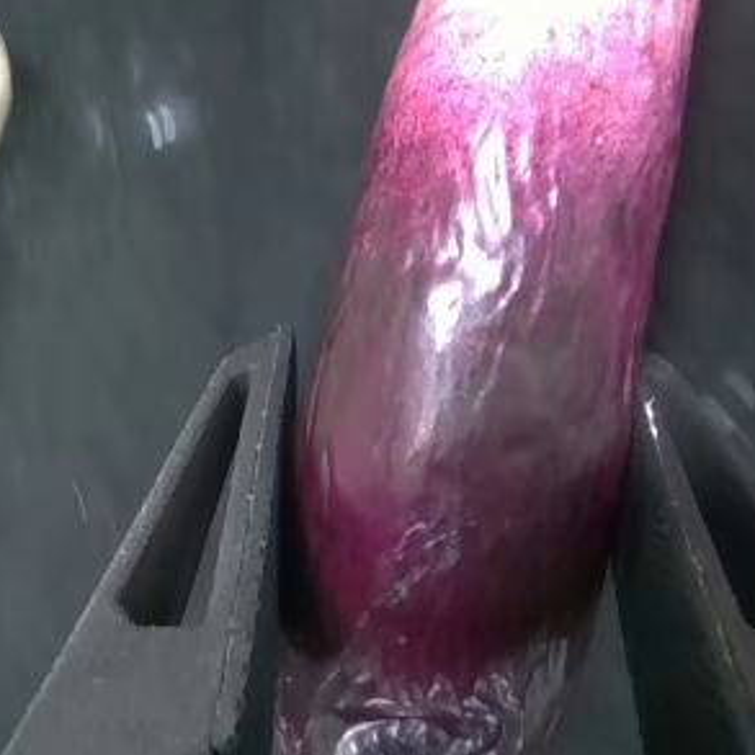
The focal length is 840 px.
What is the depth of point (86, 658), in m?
0.085
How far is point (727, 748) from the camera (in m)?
0.082
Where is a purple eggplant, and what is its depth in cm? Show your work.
Location: (511, 318)
Edge pixels: (319, 347), (632, 398)
Span in the image = √((632 − 319)² + (398 − 347)²) = 317 px
True span ≈ 4.5 cm
Depth = focal length × true span ÷ span in the image = 840 × 4.5 ÷ 317 = 11.9 cm
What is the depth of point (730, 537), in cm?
10.5
